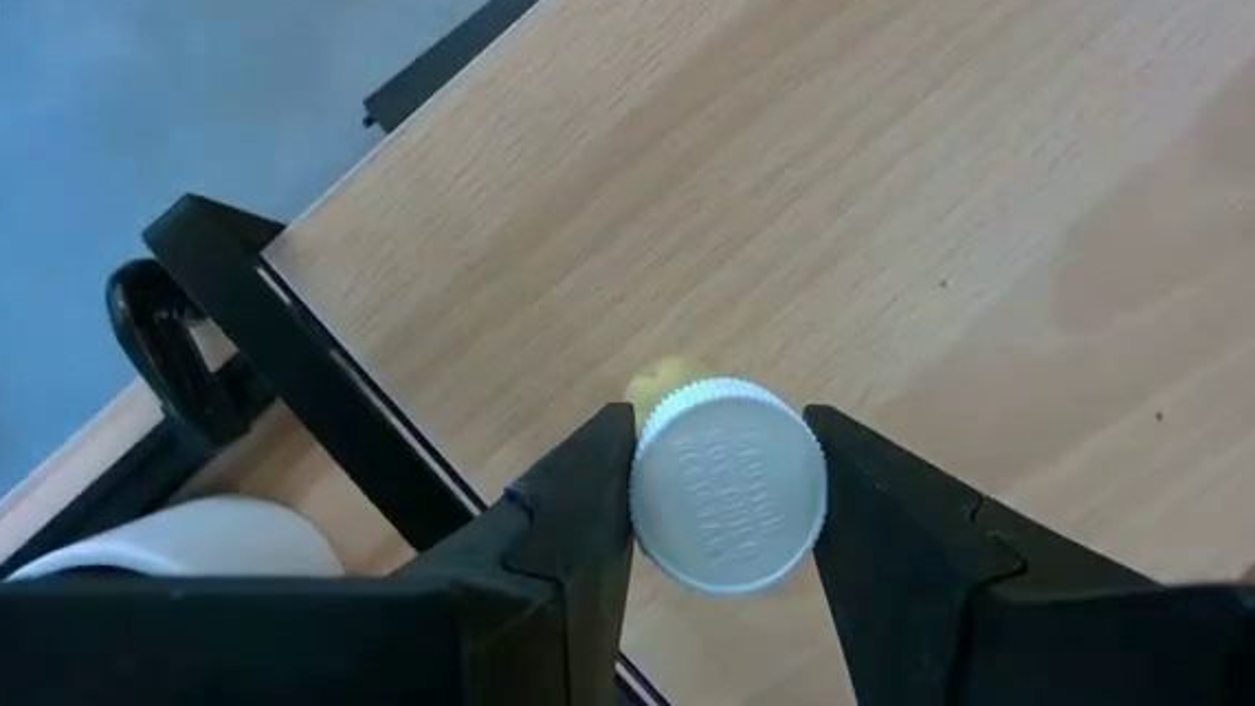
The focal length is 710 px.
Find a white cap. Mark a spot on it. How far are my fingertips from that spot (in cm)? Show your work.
Where the fingertips would meet: at (732, 441), depth ≈ 11.0 cm
White cap: at (728, 467), depth ≈ 8.9 cm
Forward = object depth − fingertip depth = 8.9 − 11.0 = -2.1 cm
Right of the fingertips ≈ -0.2 cm
Down from the fingertips ≈ 0.0 cm
Distance = √(forward² + right² + down²) = √((-2.1)² + (-0.2)² + 0.0²) = 2.1 cm
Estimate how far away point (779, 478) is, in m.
0.089
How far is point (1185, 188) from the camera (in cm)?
15.6
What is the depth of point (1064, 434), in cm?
15.3
